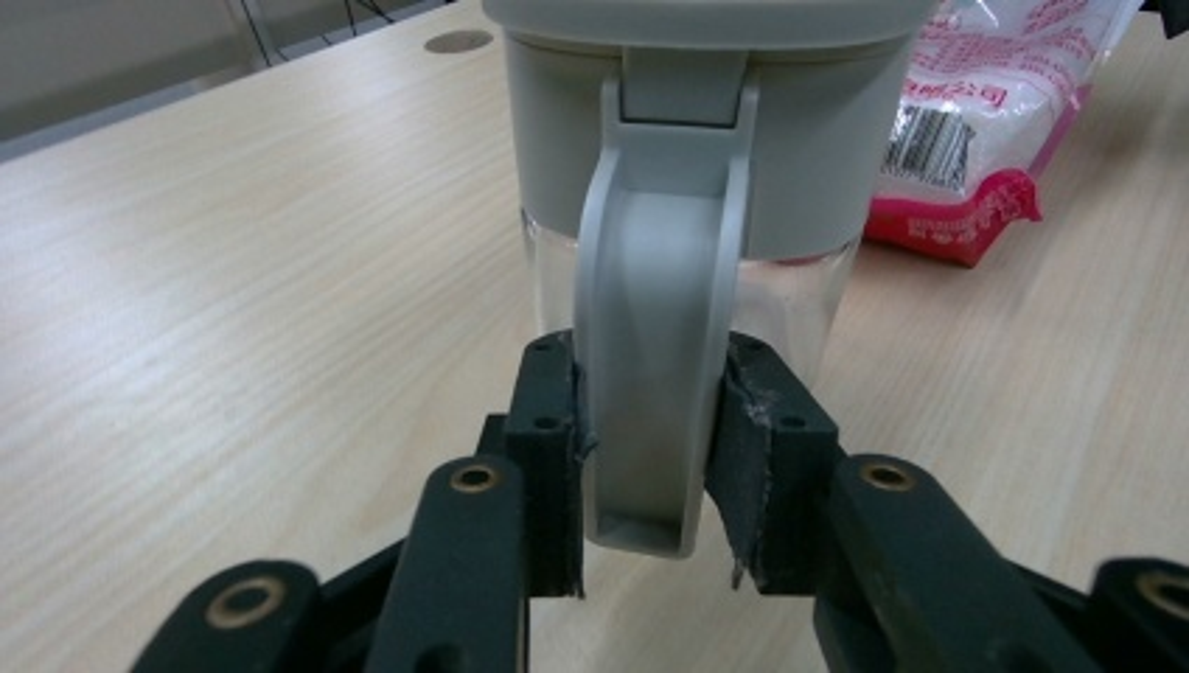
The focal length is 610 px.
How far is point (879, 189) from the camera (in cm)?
20.0
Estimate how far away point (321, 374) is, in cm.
19.7
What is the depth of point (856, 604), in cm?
6.8
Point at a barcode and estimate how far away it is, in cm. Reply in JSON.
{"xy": [929, 133], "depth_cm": 18.7}
